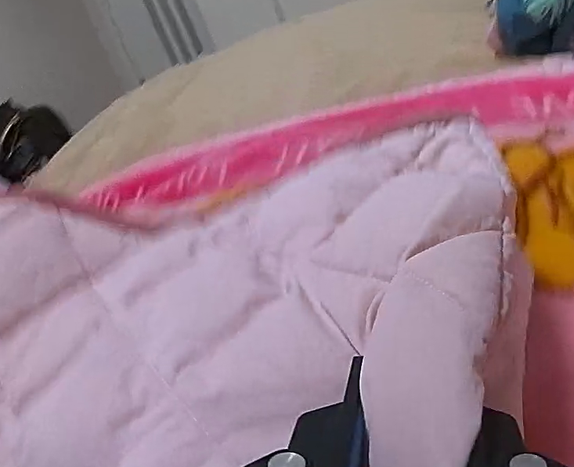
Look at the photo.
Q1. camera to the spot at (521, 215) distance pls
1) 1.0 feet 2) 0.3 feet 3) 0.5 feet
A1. 1)

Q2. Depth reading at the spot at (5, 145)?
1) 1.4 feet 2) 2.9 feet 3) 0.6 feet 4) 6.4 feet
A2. 4)

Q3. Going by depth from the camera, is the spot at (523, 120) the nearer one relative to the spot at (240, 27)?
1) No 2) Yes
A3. 2)

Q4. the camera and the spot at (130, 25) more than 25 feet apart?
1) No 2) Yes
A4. 1)

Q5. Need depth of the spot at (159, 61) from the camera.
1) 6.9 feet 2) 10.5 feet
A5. 2)

